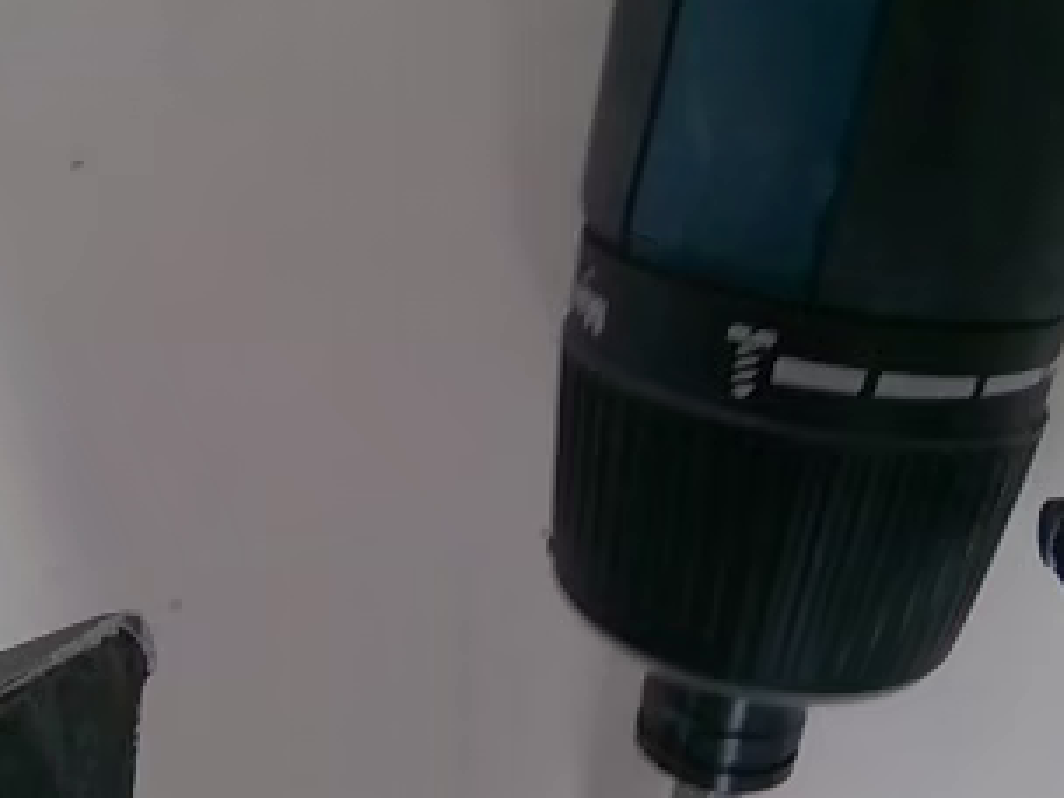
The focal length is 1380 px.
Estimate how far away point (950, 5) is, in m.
0.09
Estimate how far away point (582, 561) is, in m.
0.12
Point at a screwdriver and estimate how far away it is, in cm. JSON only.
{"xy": [876, 75], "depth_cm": 9.5}
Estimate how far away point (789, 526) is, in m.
0.10
